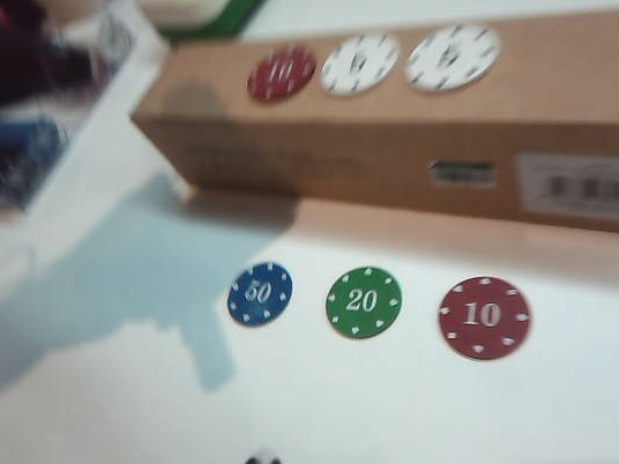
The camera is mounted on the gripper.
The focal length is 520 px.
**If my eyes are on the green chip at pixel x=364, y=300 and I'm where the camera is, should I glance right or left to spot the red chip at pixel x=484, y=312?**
right

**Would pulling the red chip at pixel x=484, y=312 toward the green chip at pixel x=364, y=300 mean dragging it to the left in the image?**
yes

